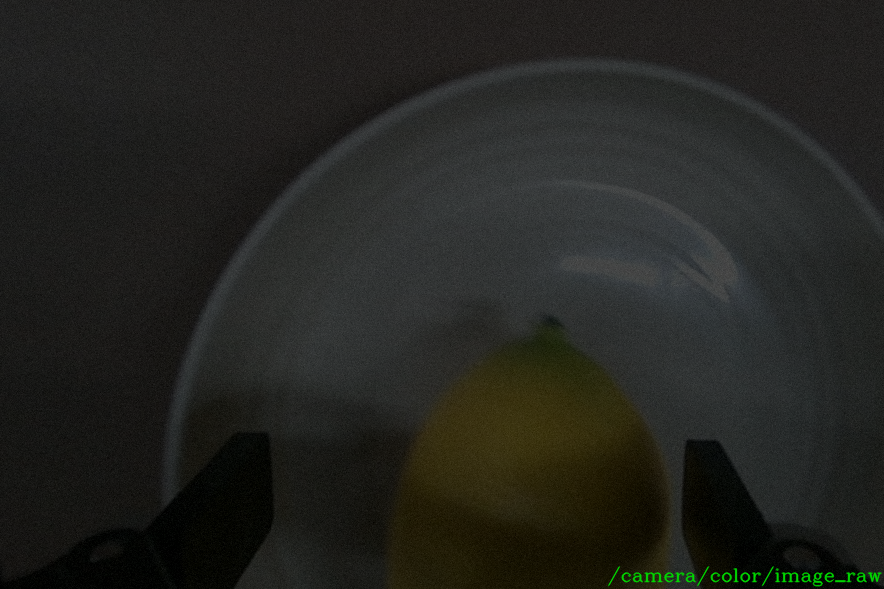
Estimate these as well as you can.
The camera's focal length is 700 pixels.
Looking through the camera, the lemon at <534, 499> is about 0.134 meters away.
